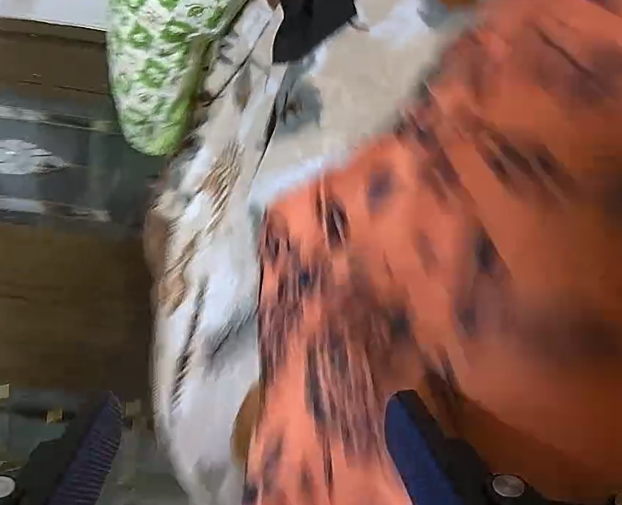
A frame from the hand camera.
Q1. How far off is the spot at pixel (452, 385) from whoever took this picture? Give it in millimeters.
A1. It's about 139 mm away.

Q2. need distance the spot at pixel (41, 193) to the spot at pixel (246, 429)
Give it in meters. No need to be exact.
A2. Around 0.96 m, point to point.

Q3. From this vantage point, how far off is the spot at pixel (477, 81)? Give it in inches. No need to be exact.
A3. That's 6 in.

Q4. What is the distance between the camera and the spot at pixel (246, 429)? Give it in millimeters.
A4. Looks like 380 mm.

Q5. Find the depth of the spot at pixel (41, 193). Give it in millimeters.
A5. 1017 mm, roughly.

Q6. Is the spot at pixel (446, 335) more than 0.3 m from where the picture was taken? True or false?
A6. False.

